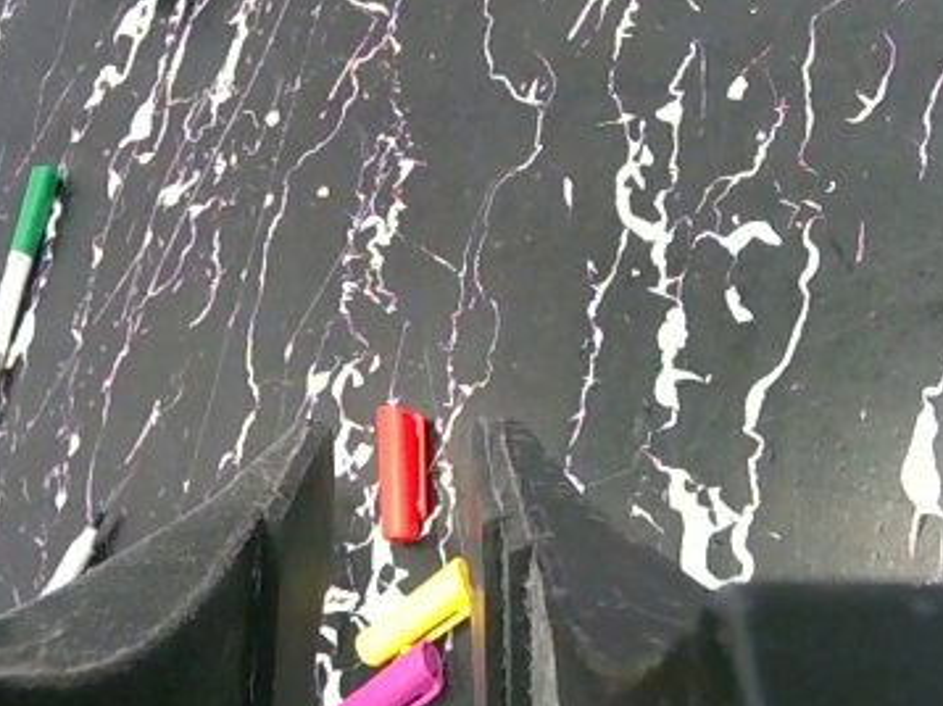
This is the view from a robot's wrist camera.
Would moving the gripper 2 centimetres in its pointing direction leave it still before the yellow cap at (438, 607)? (Y/N) Y
whats the distance gripper tips -> the purple cap at (409, 680) That's about 16.7 centimetres.
How far to the left or right of where the gripper is pointing is the yellow cap at (438, 607)? Roughly 0.4 centimetres to the right for the yellow cap at (438, 607).
